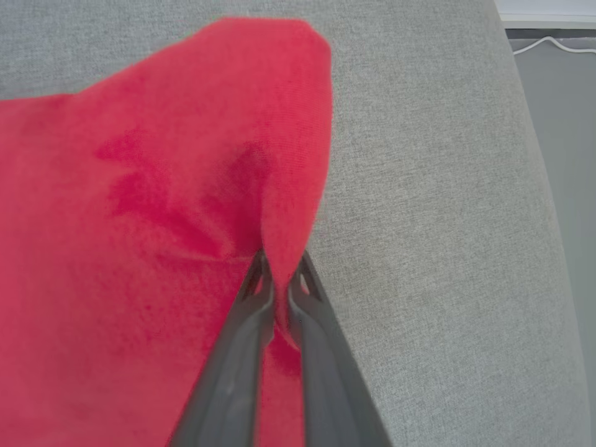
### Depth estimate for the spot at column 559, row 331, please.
about 0.212 m

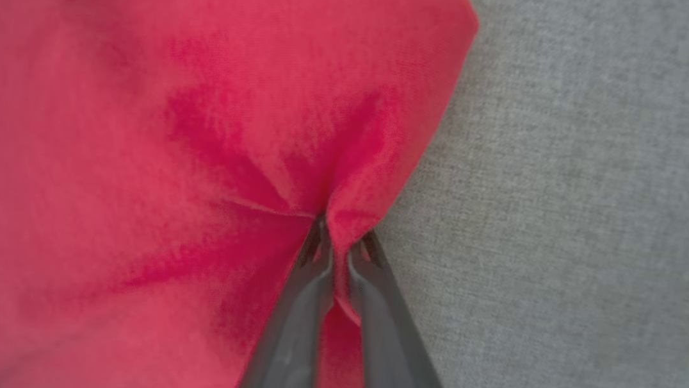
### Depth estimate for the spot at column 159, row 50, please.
about 0.094 m

